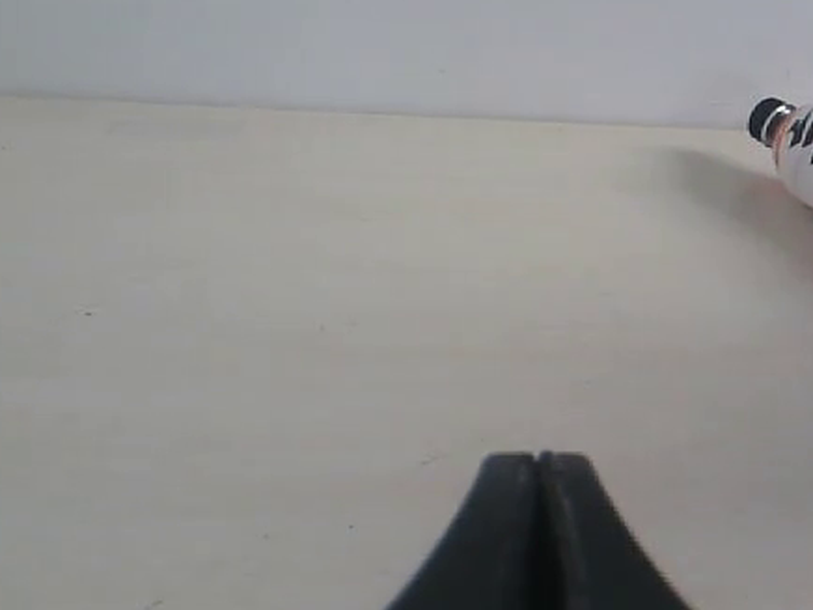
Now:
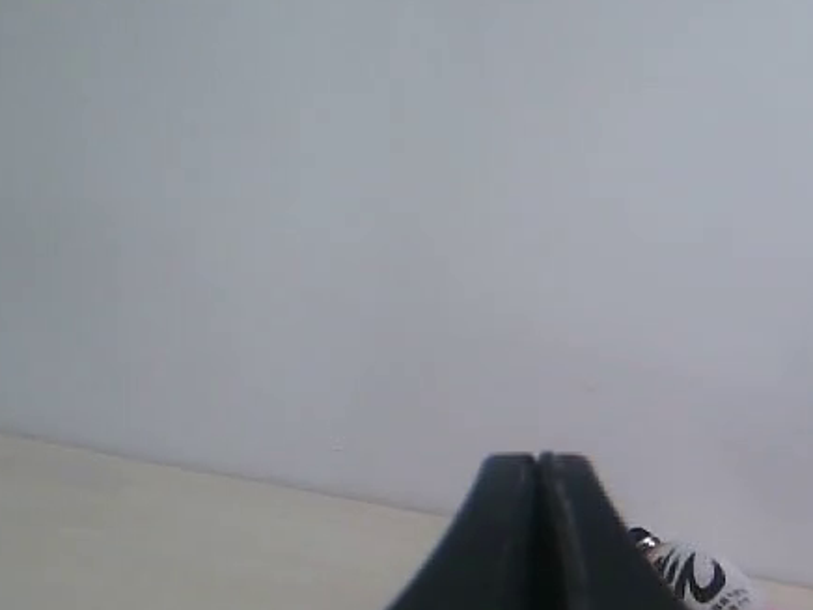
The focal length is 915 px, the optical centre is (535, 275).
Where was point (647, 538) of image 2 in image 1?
[781, 106]
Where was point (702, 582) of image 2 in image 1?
out of view
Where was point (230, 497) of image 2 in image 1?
[348, 128]
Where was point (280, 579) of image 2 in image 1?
[412, 194]
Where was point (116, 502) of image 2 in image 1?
[240, 146]
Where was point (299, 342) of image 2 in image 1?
out of view
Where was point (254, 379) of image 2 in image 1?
[341, 4]
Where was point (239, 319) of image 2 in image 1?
out of view
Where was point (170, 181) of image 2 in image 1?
out of view
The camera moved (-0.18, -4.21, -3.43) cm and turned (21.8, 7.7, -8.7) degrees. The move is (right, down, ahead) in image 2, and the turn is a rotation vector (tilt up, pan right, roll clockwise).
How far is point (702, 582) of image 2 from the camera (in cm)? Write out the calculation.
In image 1: out of view, so can't triangulate
Depth by eye: about 58.3 cm
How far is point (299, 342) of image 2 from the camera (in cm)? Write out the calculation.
In image 1: out of view, so can't triangulate
Depth by eye: about 66.0 cm
